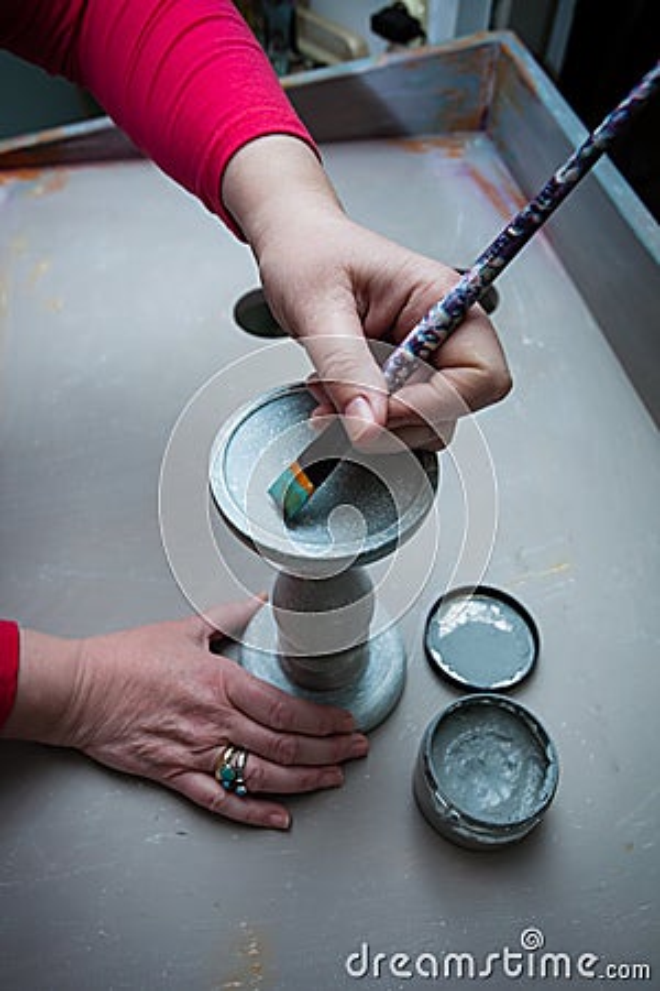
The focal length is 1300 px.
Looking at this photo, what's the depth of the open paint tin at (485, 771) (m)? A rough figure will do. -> That's 0.61 metres.
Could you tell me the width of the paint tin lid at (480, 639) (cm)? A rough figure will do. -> Just about 6 centimetres.
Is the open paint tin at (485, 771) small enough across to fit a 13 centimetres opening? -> yep
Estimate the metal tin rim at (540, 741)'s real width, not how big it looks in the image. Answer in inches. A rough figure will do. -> Around 3 inches, I'd say.
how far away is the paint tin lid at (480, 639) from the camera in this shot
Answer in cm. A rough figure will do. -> Looks like 67 centimetres.
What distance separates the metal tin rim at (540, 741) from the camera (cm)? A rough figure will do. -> Approximately 61 centimetres.
